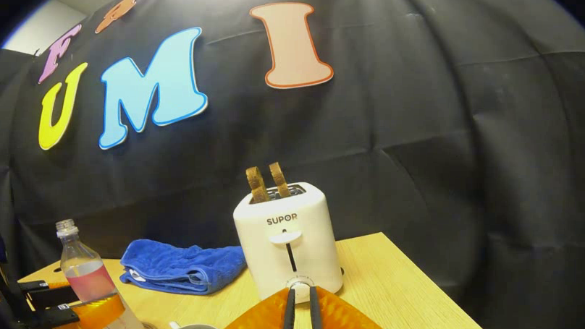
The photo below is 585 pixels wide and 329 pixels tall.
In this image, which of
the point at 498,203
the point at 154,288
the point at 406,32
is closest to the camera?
the point at 498,203

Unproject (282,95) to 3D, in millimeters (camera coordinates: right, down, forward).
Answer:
(-22, -172, 490)

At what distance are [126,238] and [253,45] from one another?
0.639m

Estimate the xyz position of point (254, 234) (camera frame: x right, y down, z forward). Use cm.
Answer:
(-4.4, 9.0, 25.1)

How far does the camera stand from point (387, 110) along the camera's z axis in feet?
1.539

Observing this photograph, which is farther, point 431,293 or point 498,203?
point 498,203

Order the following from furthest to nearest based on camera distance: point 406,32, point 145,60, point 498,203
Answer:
1. point 145,60
2. point 406,32
3. point 498,203

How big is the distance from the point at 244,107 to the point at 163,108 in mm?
189

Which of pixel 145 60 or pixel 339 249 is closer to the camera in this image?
pixel 339 249

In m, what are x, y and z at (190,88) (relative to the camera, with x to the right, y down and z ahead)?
(-0.227, -0.199, 0.464)

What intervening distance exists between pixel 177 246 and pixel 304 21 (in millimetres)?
715

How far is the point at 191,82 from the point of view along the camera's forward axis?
46.6 centimetres

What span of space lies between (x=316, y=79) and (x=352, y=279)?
46.0cm

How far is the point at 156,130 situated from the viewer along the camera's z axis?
463 mm

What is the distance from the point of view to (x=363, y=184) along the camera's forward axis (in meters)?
0.487

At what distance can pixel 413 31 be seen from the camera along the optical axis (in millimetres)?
406

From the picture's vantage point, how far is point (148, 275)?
0.341 m

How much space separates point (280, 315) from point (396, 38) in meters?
0.614

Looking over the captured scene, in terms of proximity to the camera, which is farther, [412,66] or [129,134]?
[129,134]

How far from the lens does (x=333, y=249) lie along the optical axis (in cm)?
26.4

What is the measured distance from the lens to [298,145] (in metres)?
0.491

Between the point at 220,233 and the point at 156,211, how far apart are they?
0.169 m

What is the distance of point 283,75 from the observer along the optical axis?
492mm
